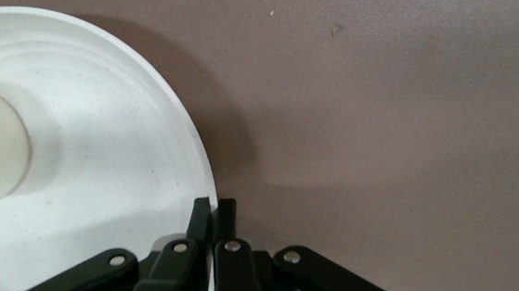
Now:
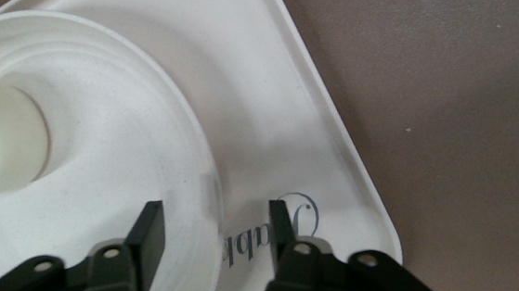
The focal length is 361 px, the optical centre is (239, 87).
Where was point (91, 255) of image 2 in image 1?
on the gripper
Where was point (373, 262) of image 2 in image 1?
on the gripper
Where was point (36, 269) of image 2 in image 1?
on the gripper
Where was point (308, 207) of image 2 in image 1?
out of view
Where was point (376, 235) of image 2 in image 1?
out of view
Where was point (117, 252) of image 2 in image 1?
on the gripper
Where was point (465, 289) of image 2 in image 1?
out of view
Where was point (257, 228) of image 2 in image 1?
out of view
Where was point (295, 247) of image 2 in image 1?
on the gripper
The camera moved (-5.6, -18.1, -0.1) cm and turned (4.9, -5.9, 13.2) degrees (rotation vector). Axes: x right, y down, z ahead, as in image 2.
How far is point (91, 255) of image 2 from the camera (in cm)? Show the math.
Match in image 1: it moves with the camera, so can't triangulate
Estimated depth ≈ 11.5 cm
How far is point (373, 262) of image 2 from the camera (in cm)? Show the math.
Match in image 1: it moves with the camera, so can't triangulate
Estimated depth ≈ 10.3 cm
